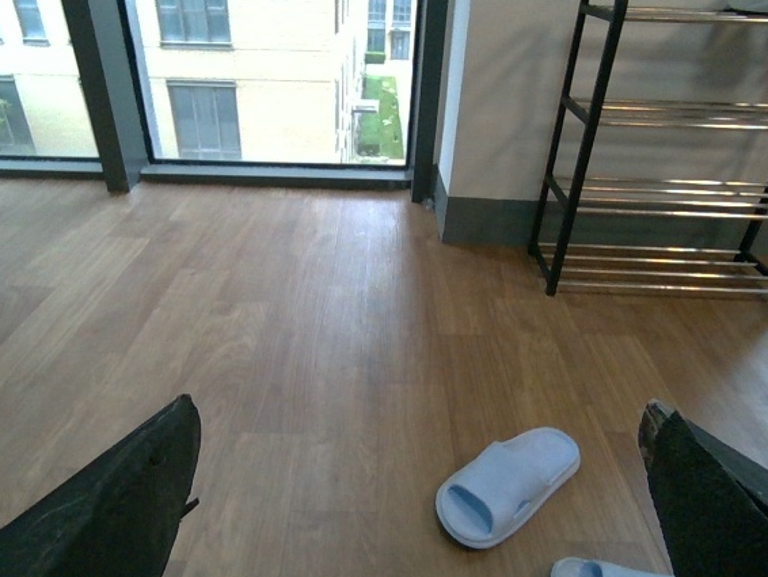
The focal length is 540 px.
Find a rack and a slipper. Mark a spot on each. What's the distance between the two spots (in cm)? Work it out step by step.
Rack: at (681, 269), depth ≈ 115.9 cm
Slipper: at (489, 500), depth ≈ 60.8 cm
Difference across the image ≈ 61.6 cm
Depth difference = 115.9 - 60.8 = 55.1 cm
Total distance = √(difference across the image² + depth difference²) = √(61.6² + 55.1²) = 82.6 cm
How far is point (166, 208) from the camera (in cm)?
143.4
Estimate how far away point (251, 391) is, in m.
0.832
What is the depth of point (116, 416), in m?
0.785
